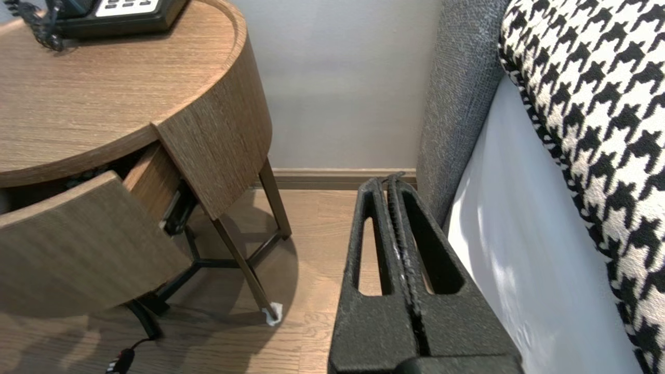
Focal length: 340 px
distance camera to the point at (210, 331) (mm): 828
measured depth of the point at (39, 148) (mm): 298
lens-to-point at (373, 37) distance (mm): 664
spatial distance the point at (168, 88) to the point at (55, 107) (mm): 117
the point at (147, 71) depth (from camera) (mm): 380
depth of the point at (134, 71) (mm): 383
